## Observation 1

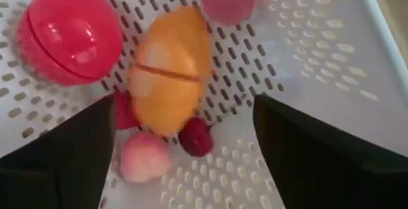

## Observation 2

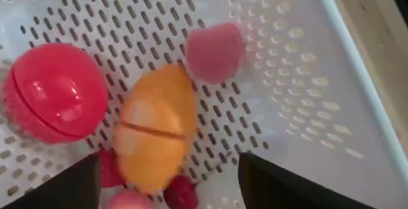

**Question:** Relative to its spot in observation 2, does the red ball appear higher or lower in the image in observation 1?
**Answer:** higher

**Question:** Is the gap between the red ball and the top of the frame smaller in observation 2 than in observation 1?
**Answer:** no

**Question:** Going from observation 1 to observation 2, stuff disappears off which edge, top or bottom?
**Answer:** bottom

